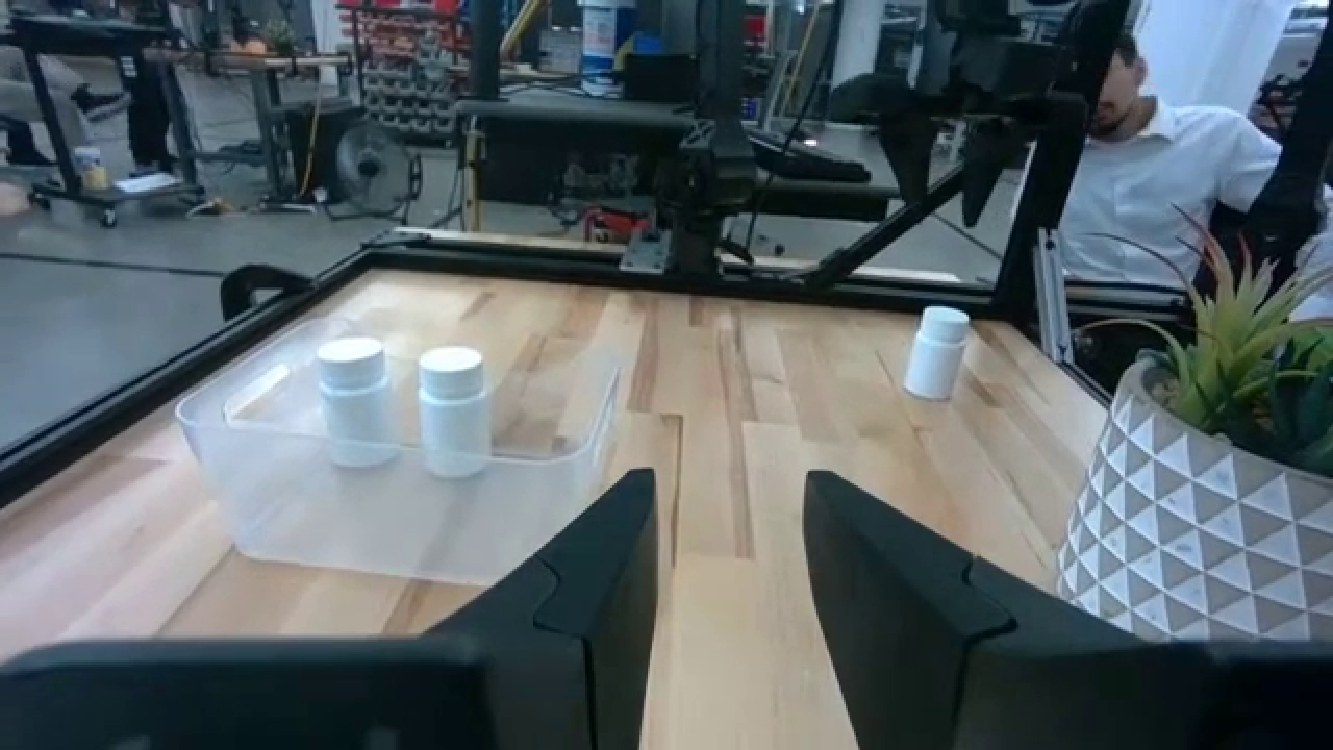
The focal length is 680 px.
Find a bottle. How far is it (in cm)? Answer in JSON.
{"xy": [450, 373], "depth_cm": 34.1}
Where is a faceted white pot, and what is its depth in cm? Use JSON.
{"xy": [1196, 553], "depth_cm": 27.9}
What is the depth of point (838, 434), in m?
0.489
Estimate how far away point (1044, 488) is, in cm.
45.0
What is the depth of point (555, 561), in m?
0.073
